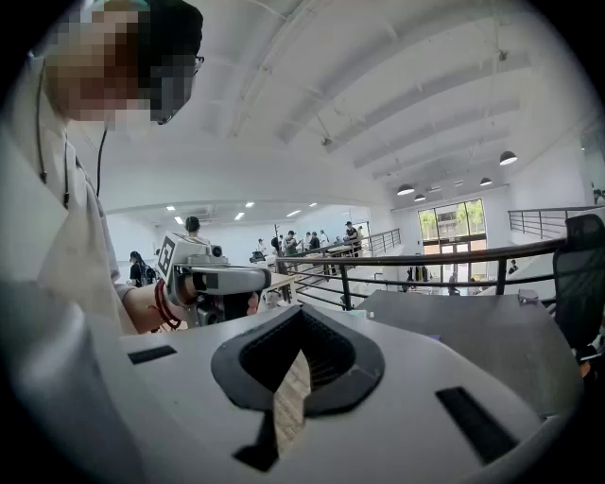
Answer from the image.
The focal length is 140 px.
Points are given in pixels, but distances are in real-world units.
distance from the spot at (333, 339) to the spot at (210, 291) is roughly 17.9 cm
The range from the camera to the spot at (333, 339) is 7.5 cm.
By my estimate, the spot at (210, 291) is 17.4 cm from the camera.
